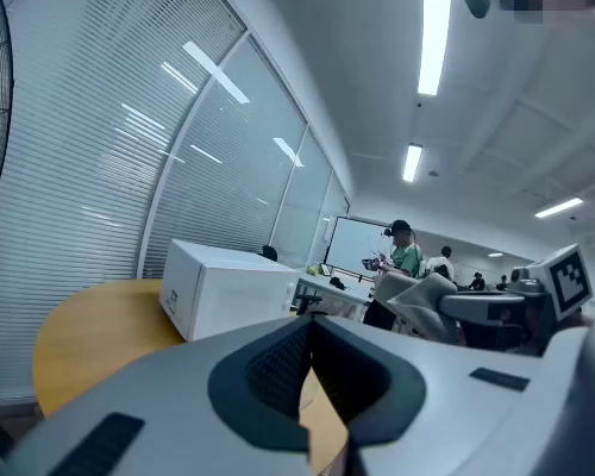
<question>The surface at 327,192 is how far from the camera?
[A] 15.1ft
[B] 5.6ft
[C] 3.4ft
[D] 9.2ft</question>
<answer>[D]</answer>
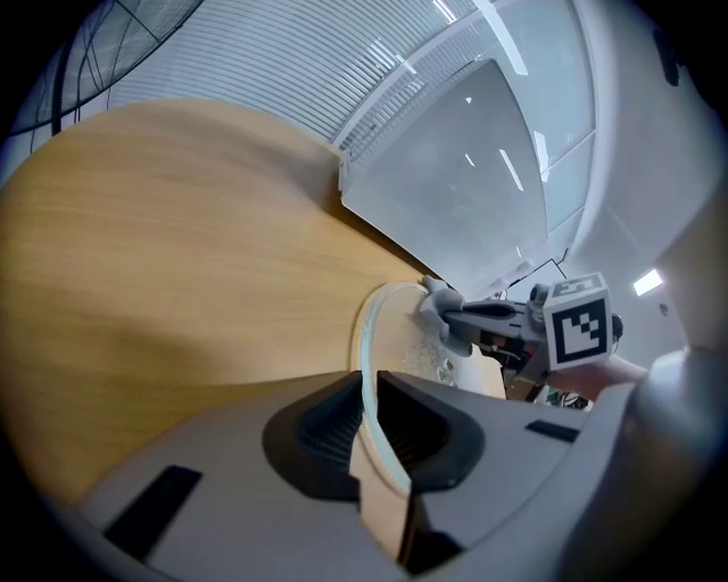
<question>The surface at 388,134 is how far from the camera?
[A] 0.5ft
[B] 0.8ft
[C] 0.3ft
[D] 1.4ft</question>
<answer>[A]</answer>
